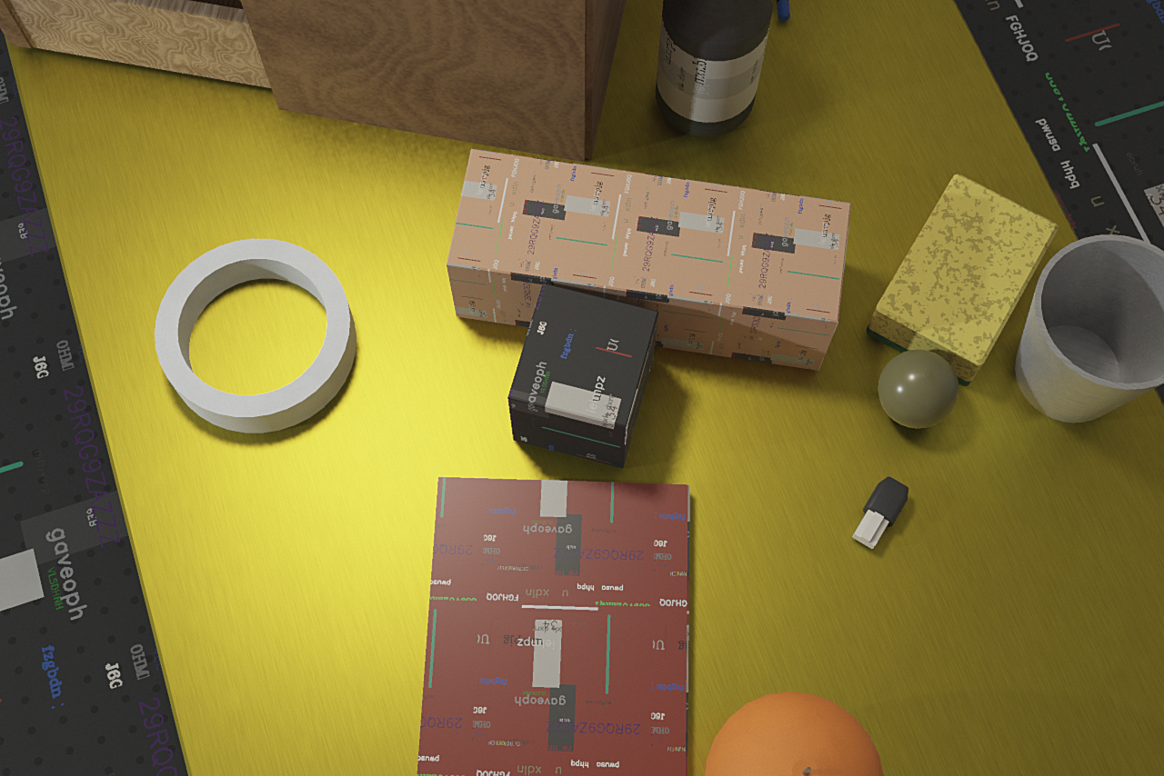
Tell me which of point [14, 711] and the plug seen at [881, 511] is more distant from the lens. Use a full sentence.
Between the plug seen at [881, 511] and point [14, 711], the one that lies farther from the camera is point [14, 711].
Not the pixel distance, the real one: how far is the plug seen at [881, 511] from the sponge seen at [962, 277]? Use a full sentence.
The estimated distance from the sponge seen at [962, 277] to the plug seen at [881, 511] is 12.8 cm.
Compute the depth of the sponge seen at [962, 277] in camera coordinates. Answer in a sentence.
The camera's distance to the sponge seen at [962, 277] comes out to 76.9 cm.
